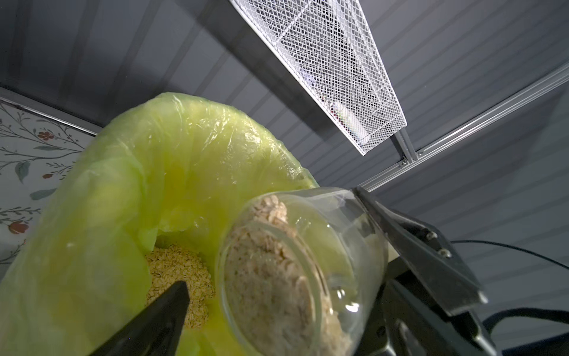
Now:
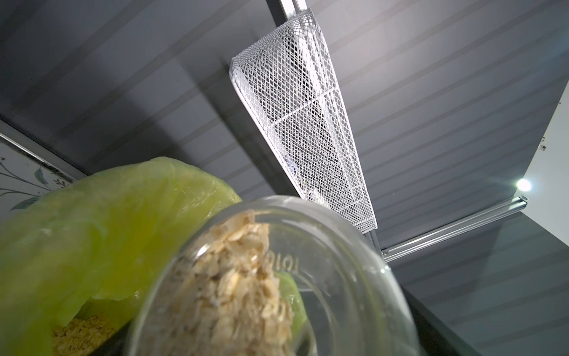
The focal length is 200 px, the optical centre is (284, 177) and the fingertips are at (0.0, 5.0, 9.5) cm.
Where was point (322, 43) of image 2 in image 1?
out of view
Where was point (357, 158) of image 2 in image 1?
[377, 53]
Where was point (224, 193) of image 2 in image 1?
[238, 120]
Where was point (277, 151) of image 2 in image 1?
[292, 67]
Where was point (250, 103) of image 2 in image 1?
[253, 19]
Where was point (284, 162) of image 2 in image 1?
[300, 77]
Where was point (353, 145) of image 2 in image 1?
[370, 35]
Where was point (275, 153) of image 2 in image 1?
[290, 70]
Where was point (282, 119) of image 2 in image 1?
[288, 27]
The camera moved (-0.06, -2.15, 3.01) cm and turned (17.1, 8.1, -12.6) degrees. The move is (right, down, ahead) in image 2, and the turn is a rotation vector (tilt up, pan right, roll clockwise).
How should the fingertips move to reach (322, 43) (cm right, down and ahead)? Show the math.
Same point in image 1: out of view, so can't triangulate
Depth ≈ 20.6 cm
Right of the camera ≈ 3.9 cm
Down from the camera ≈ -12.9 cm
From the fingertips = (right, down, depth) - fingertips = (3.9, -12.9, 20.6) - (0.0, 5.0, 9.5) = (3.9, -17.9, 11.1) cm
Between the fingers? no
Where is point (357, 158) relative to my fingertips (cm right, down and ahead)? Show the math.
Same point in image 1: (377, 53)
Lens distortion: small, but non-square pixels can throw off triangulation
Depth ≈ 29.5 cm
Right of the camera ≈ 10.8 cm
Down from the camera ≈ -2.6 cm
From the fingertips = (right, down, depth) - fingertips = (10.8, -2.6, 29.5) - (0.0, 5.0, 9.5) = (10.8, -7.6, 20.0) cm
Between the fingers? no
